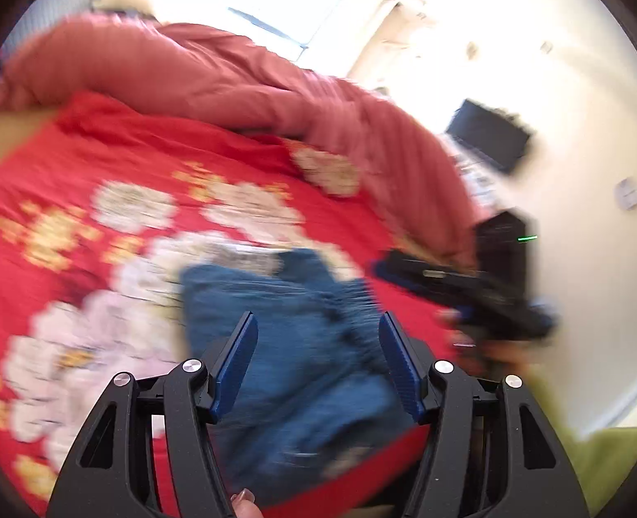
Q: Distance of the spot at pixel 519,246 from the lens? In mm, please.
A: The depth is 169mm.
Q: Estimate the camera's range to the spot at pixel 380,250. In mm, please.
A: It's 502mm away.
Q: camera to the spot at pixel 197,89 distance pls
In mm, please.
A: Looks like 420mm.
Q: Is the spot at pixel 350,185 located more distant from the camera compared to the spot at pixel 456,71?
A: Nope
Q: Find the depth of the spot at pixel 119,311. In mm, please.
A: Looks like 151mm.
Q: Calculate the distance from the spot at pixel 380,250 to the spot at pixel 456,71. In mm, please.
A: I'd say 2707mm.
